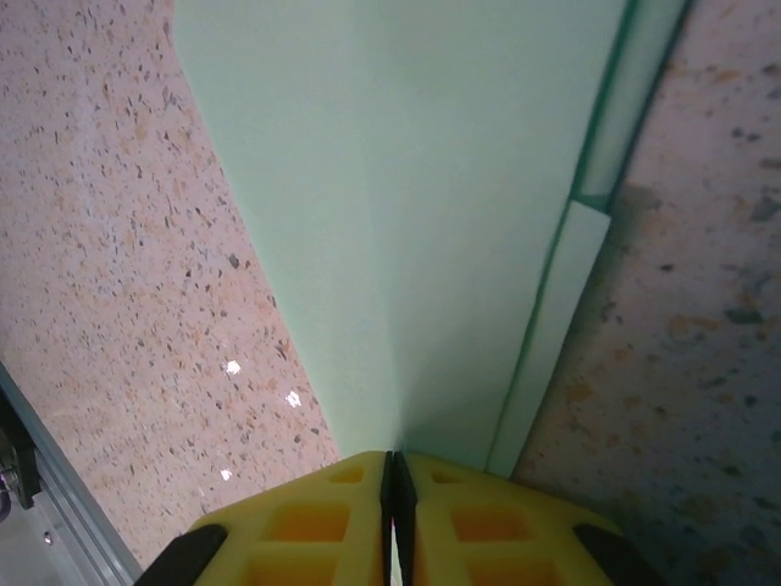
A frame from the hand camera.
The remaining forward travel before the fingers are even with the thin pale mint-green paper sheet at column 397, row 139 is 0.010 meters.
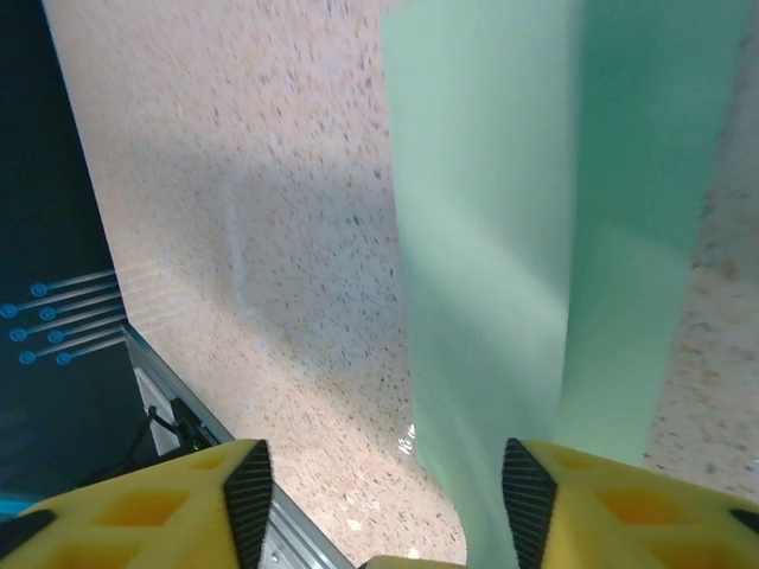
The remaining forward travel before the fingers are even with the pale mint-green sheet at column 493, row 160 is 0.084 meters.
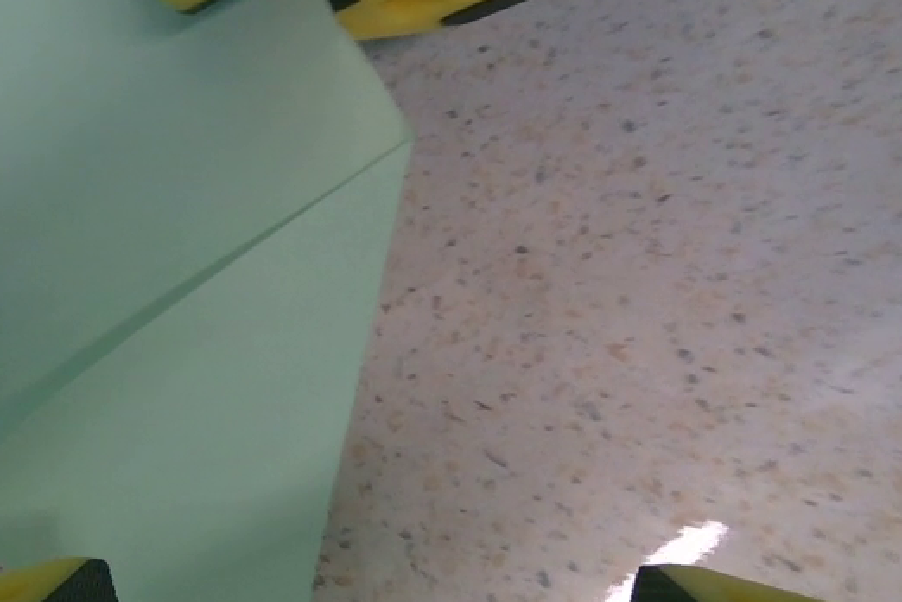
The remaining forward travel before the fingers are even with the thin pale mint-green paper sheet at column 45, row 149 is 0.046 meters.
